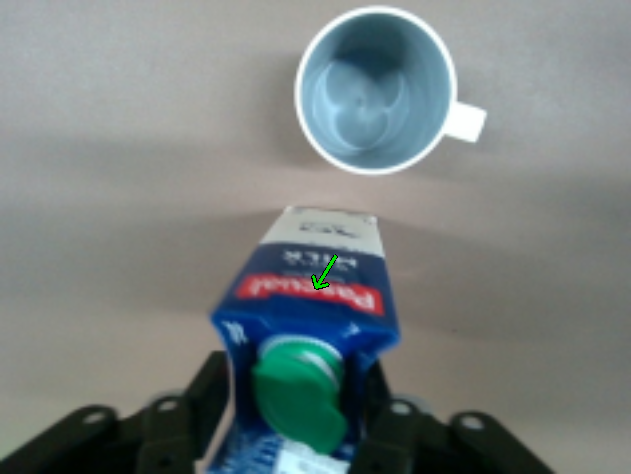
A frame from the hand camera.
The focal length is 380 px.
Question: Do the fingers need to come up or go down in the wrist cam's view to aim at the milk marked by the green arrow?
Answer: up

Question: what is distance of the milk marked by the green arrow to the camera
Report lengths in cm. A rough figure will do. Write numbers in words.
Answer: fourteen centimetres

